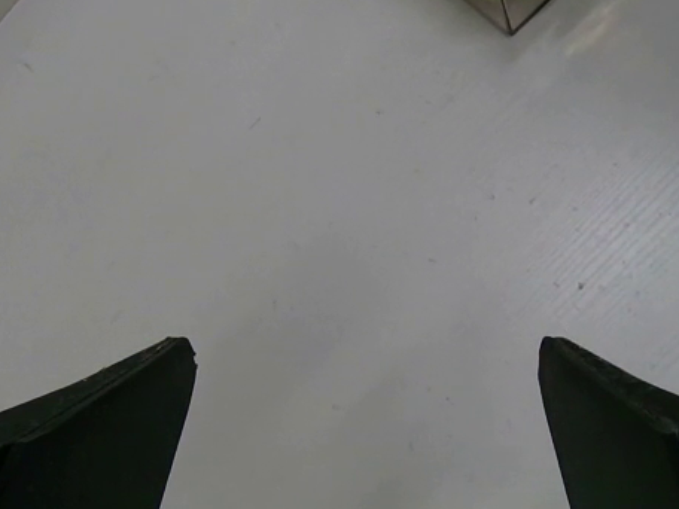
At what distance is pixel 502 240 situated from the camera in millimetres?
282

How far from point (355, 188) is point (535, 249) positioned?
0.105 metres

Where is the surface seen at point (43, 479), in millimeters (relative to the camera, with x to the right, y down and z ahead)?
(-45, 34, 89)

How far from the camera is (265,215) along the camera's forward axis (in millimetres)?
347

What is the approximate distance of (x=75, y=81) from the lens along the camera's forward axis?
1.479 ft

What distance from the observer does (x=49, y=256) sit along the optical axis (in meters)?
0.416

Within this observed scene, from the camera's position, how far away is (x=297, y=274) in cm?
32.7

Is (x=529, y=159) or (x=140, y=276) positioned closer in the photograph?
(x=529, y=159)

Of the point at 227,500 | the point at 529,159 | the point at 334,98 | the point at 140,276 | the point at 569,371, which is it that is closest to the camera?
the point at 569,371

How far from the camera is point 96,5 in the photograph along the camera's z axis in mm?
463

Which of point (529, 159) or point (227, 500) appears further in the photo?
point (227, 500)

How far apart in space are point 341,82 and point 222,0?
0.399ft

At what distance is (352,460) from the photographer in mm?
286

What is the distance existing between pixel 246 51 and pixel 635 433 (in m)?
0.354

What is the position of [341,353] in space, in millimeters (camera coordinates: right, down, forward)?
(1, 52, 304)

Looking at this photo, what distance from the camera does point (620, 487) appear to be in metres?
0.094

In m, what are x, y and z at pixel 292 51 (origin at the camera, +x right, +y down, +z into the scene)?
(-0.028, -0.125, 0.370)

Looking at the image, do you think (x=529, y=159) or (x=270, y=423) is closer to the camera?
(x=529, y=159)

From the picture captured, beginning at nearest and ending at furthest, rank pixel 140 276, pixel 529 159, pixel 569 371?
pixel 569 371
pixel 529 159
pixel 140 276

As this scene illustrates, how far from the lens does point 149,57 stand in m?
0.424

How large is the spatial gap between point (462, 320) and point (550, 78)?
0.132 m

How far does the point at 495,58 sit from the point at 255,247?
0.169 m

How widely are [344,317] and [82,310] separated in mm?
188
